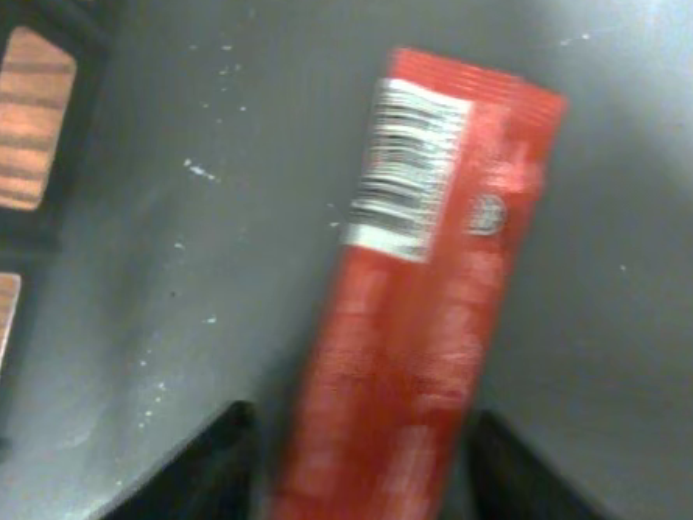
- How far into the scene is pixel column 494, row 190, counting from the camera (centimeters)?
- 8.1 centimeters
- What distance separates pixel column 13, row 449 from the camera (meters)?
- 0.098 meters
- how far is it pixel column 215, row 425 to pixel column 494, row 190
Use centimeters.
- 5.9 centimeters
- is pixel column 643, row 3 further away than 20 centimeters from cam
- no
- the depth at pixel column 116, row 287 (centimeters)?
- 9.9 centimeters
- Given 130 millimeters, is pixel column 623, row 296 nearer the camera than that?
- yes
